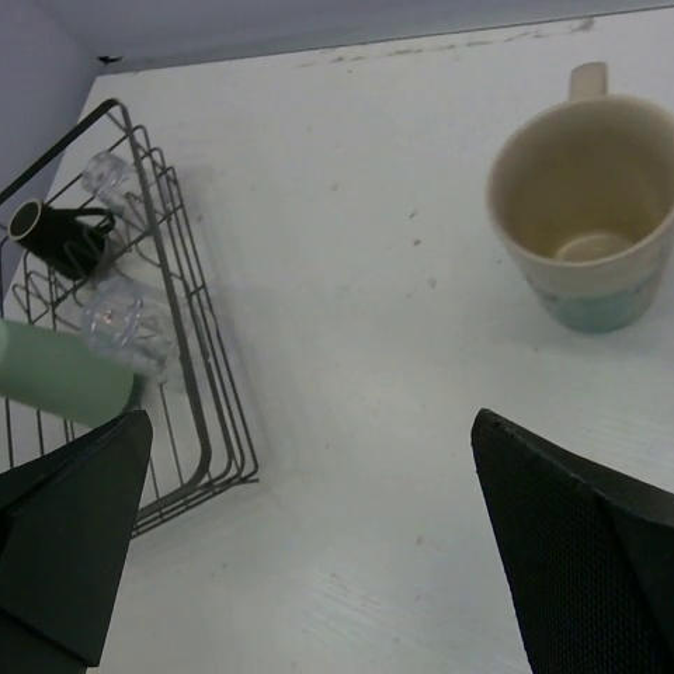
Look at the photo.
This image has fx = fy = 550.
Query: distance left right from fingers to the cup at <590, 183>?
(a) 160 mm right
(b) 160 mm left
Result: (a) 160 mm right
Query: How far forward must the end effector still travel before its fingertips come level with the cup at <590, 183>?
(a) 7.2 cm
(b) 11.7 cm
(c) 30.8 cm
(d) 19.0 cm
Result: (d) 19.0 cm
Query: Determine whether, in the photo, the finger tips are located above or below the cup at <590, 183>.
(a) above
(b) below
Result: (b) below
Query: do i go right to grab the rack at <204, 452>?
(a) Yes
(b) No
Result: (b) No
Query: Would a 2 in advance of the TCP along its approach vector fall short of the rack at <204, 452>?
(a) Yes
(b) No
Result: (a) Yes
